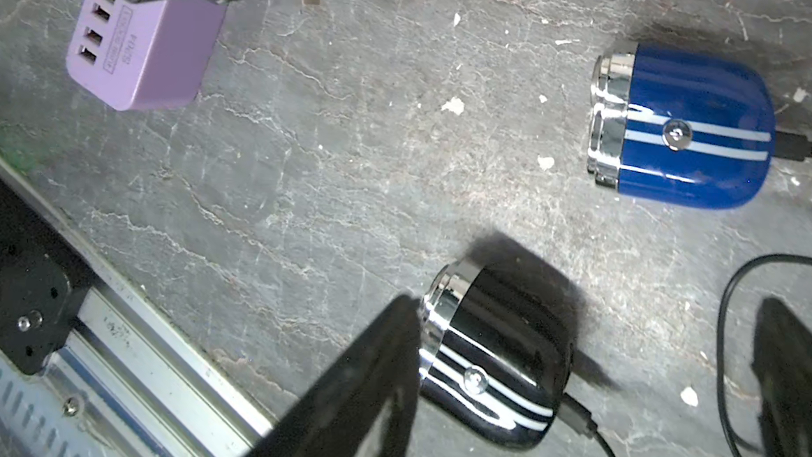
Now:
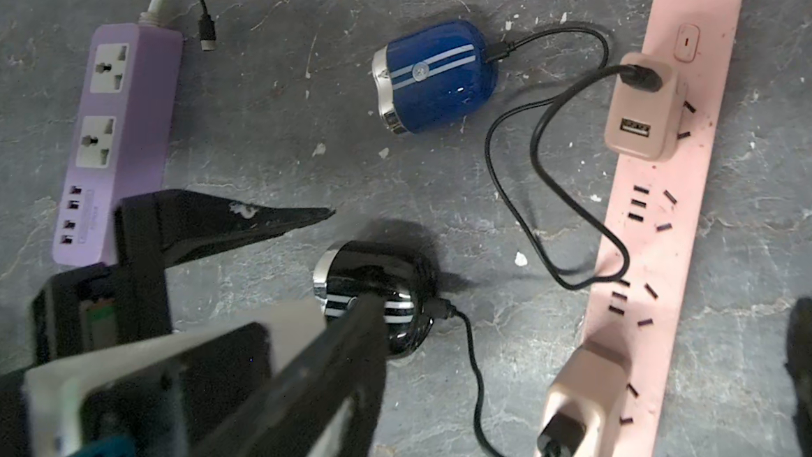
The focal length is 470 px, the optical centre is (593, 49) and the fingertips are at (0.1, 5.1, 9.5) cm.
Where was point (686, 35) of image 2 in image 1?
out of view
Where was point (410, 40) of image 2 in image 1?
[670, 72]
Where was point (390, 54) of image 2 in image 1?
[635, 81]
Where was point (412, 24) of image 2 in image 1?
[649, 10]
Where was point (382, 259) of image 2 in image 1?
[523, 328]
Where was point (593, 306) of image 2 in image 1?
out of view
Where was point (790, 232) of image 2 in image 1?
out of view
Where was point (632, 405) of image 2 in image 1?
out of view
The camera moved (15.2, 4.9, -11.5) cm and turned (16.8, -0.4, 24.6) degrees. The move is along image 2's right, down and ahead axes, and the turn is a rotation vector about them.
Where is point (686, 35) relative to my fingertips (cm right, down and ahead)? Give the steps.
In image 1: out of view, so can't triangulate
Depth ≈ 23.9 cm
Right of the camera = (x - centre x) * depth / focal length = (686 - 593) * 23.9 / 470 = 4.7 cm
Down from the camera = (y - centre y) * depth / focal length = (35 - 49) * 23.9 / 470 = -0.7 cm
From the fingertips = (right, down, depth) - fingertips = (4.7, -0.7, 23.9) - (0.1, 5.1, 9.5) = (4.6, -5.8, 14.4) cm
Would the fingertips close on that exact spot? no
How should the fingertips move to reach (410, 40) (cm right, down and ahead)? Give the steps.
In image 1: (670, 72)
Lens distortion: small
Corrected for the turn = (670, 72) rotated by (-16.8, 0.4, -24.6) degrees = (710, 174)
Shift in x = 710 - 410 = 300 px
Pixels from centre = 710 - 593 = 117 px
Depth = (focal length * move right - pixels from centre * move ahead) / shift = (470 * 15.2 - 117 * (-11.5)) / 300 = (7144 - (-1345.5)) / 300 = 8489.5 / 300 = 28.3 cm
Right of the camera = (x - centre x) * depth / focal length = (410 - 593) * 28.3 / 470 = -11.0 cm
Down from the camera = (y - centre y) * depth / focal length = (40 - 49) * 28.3 / 470 = -0.5 cm
From the fingertips = (right, down, depth) - fingertips = (-11.0, -0.5, 28.3) - (0.1, 5.1, 9.5) = (-11.1, -5.6, 18.8) cm
Would the fingertips close on that exact spot? no
